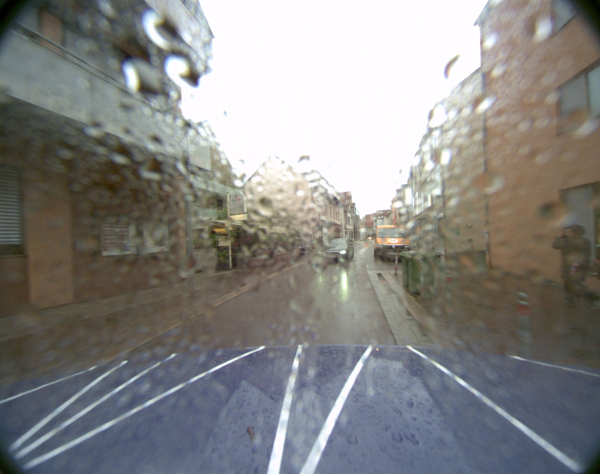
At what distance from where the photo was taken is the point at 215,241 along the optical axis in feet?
37.7

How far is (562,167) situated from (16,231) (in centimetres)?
1301

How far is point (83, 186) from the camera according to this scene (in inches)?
199

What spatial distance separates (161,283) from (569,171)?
39.6ft

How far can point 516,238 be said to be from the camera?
733 cm

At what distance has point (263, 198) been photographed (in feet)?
80.4

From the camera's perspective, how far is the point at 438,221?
1514cm

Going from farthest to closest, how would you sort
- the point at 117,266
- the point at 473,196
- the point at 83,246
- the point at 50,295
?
the point at 473,196, the point at 117,266, the point at 83,246, the point at 50,295

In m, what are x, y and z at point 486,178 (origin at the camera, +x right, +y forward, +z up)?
(7.52, 8.55, 2.47)

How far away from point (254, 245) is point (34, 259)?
7.83 metres

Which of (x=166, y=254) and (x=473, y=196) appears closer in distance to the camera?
(x=166, y=254)

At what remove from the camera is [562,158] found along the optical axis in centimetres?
576

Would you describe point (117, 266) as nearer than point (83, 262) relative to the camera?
No

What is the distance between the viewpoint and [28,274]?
13.8 feet

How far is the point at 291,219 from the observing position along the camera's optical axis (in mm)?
23003

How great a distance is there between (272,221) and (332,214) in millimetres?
13475

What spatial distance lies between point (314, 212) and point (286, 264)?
424 inches

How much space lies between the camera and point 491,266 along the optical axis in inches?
335

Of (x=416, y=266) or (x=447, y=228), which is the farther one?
(x=447, y=228)

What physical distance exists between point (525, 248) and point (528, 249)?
14cm

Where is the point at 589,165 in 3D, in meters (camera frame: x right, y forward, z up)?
(7.05, 5.15, 1.81)

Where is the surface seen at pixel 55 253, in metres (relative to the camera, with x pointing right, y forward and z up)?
(-5.37, 4.60, -0.30)

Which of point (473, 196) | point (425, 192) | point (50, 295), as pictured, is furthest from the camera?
point (425, 192)
